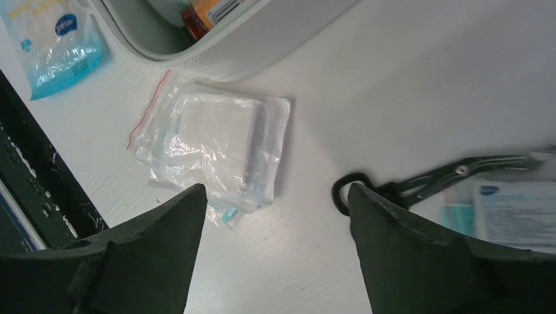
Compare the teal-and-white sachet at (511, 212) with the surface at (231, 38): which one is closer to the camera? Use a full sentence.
The teal-and-white sachet at (511, 212) and the surface at (231, 38) differ in depth, and the closer of them is the surface at (231, 38).
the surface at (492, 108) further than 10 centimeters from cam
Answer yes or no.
yes
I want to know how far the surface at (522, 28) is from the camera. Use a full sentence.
In camera coordinates, the surface at (522, 28) has a depth of 17.9 centimeters.
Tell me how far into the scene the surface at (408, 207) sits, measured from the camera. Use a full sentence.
From the lens, the surface at (408, 207) is about 20.6 centimeters away.
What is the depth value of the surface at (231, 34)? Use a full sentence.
The z-distance from the camera to the surface at (231, 34) is 14.6 centimeters.
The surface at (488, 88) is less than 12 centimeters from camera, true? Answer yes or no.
no
